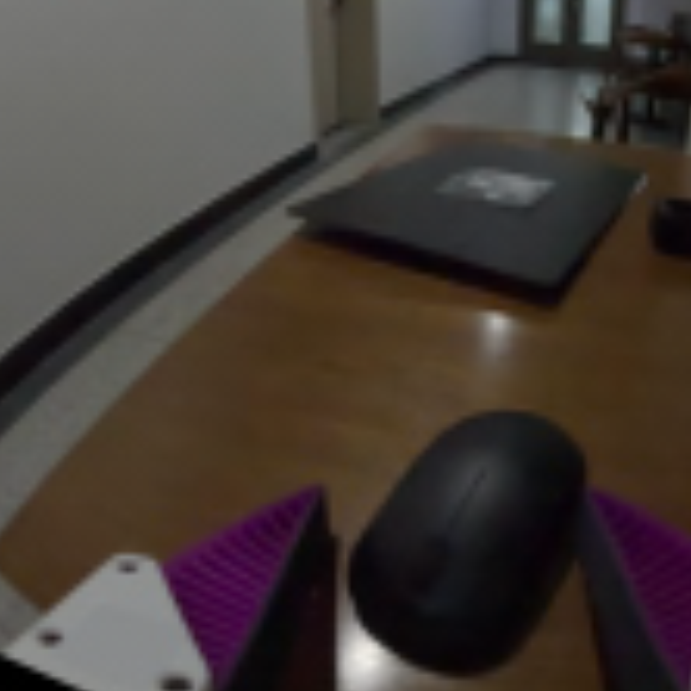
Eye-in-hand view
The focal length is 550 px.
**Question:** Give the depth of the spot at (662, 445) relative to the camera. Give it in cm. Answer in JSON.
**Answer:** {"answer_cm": 21.7}

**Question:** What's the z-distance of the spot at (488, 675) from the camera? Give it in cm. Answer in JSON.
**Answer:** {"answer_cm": 14.9}

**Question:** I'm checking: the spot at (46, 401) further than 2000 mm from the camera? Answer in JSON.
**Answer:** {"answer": false}

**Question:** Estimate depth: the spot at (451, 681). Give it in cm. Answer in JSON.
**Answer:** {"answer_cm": 15.0}

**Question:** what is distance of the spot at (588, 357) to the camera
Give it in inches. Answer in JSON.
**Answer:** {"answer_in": 10.9}

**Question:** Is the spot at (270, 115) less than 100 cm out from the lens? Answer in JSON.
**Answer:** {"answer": false}

